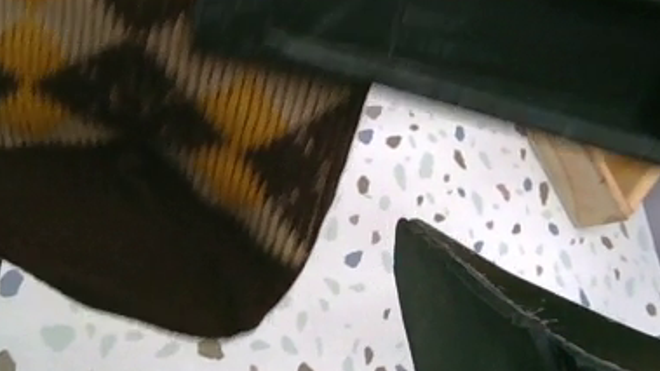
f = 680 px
Report fingertip-to-argyle sock @ 117,44 range.
5 cm.

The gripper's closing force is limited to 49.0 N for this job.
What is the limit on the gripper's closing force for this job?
The closing force is limited to 49.0 N.

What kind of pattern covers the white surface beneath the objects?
It has a terrazzo-like pattern of scattered, irregular coloured chips.

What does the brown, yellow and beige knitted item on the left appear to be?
It appears to be a sock.

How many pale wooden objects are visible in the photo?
Just one

